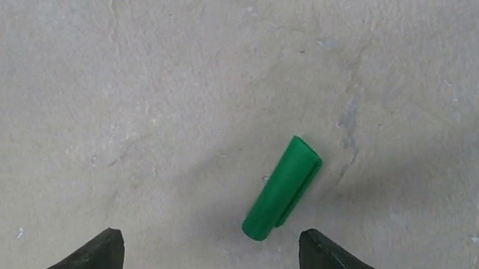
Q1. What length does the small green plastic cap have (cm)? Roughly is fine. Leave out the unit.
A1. 4

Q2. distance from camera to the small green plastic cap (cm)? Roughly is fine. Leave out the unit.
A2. 16

